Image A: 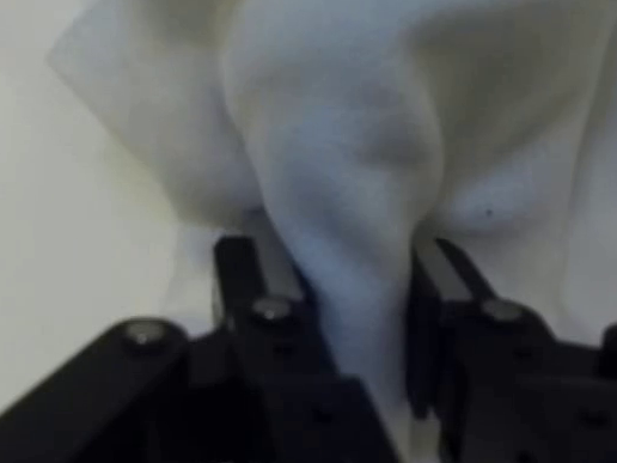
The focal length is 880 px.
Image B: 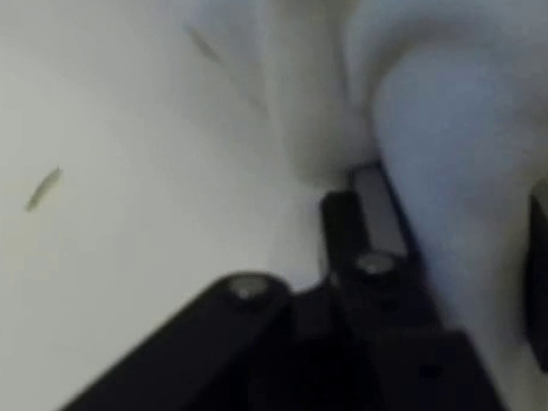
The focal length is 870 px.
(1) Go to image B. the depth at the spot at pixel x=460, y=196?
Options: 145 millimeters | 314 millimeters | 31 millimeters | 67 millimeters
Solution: 145 millimeters
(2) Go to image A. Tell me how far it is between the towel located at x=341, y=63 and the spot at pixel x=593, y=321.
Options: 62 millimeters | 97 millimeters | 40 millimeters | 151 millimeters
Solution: 97 millimeters
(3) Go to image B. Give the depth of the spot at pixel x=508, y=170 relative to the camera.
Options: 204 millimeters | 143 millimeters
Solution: 143 millimeters
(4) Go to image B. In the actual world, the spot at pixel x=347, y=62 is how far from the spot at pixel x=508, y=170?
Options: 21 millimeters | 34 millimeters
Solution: 34 millimeters
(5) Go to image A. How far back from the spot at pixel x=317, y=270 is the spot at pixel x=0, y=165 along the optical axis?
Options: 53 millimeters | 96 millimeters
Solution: 53 millimeters
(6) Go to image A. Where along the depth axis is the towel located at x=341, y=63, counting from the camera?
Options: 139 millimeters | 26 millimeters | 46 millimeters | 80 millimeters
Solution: 139 millimeters
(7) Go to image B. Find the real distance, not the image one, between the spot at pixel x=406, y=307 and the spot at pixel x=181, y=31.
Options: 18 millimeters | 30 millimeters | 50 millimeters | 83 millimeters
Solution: 83 millimeters
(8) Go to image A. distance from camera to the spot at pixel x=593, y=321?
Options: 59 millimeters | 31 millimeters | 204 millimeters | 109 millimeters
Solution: 204 millimeters
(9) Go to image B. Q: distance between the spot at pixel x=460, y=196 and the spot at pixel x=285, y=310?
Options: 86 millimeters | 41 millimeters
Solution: 41 millimeters
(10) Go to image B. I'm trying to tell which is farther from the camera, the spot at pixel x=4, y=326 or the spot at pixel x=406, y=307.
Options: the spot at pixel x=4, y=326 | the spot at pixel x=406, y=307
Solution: the spot at pixel x=4, y=326
